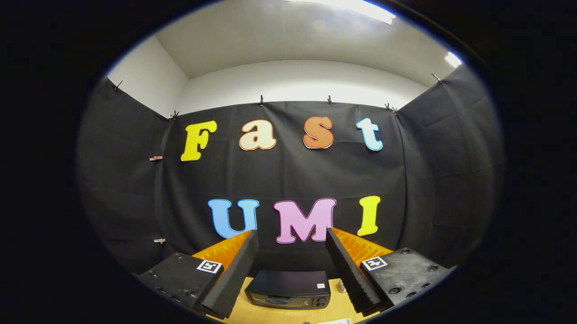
The point at (244, 159) — depth, in inches? No need to be exact. Say it as you would aloud. -> thirty-two inches
For the log: distance between the point at (304, 132) and the point at (244, 159), in inches? No need to be exact. Say it as you would aloud. -> sixteen inches
So is the point at (282, 245) further from the camera than 20 inches, would you say? -> yes
Range to the point at (387, 151), in inches? No need to be exact. Say it as you would aloud. -> thirty-three inches
Say whether the point at (305, 183) is located less than 20 inches from the camera that shot this. -> no
Compute the depth of the point at (209, 224) in camera coordinates. [inches] No need to be exact. Say it as you would aloud. -> twenty-eight inches
What's the 3D distance the point at (315, 120) to the point at (305, 183), in inches? No need to be exact. Say it as you would aloud. -> eighteen inches
